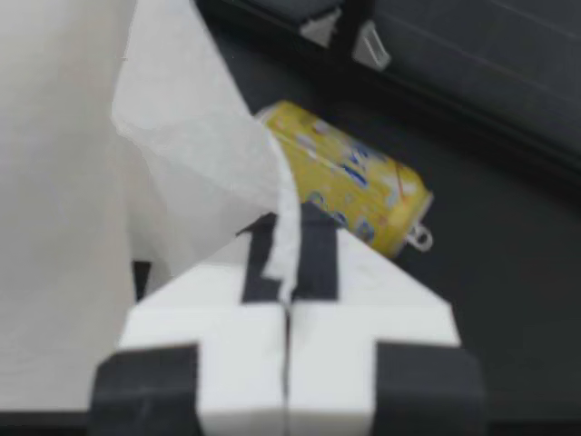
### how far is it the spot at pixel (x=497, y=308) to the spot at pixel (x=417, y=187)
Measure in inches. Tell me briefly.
The spot at pixel (x=497, y=308) and the spot at pixel (x=417, y=187) are 3.9 inches apart.

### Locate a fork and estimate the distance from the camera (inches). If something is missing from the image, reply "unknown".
unknown

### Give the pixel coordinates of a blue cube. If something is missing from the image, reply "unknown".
unknown

